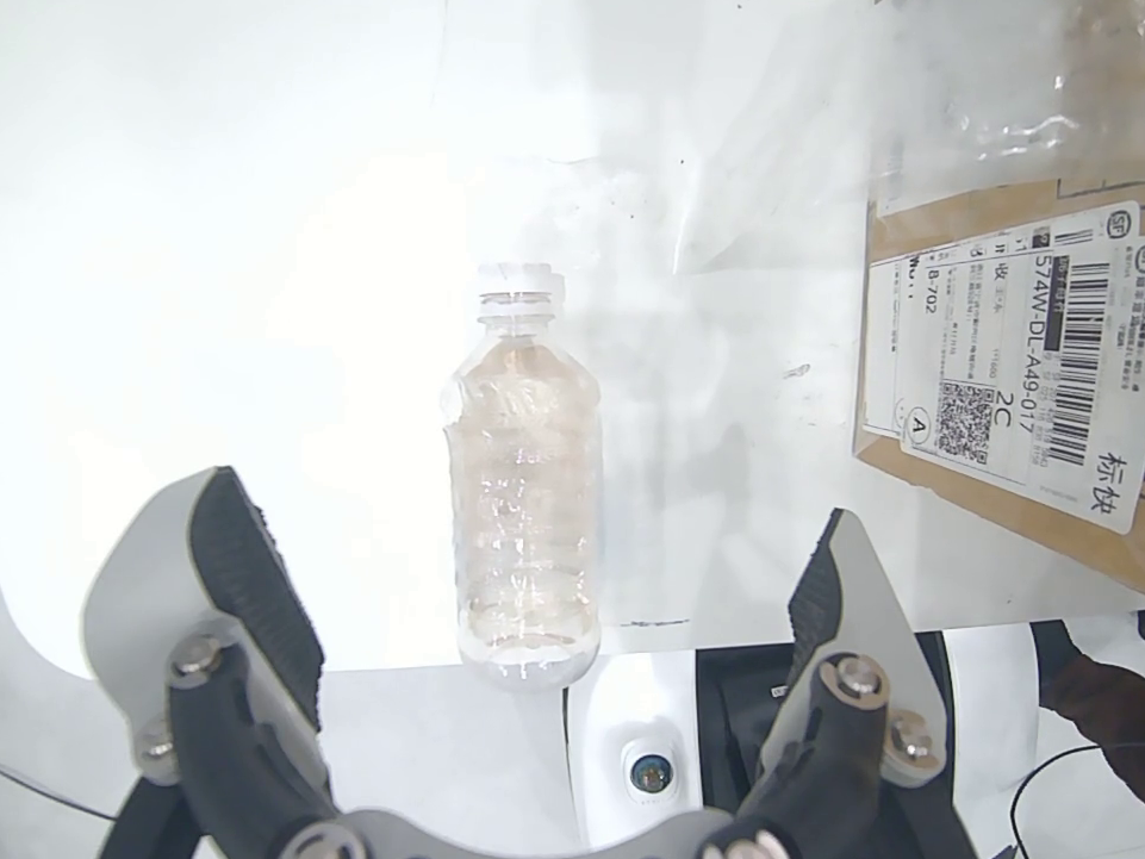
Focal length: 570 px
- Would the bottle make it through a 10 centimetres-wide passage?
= yes
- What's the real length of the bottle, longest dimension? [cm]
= 18
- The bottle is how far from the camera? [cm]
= 24
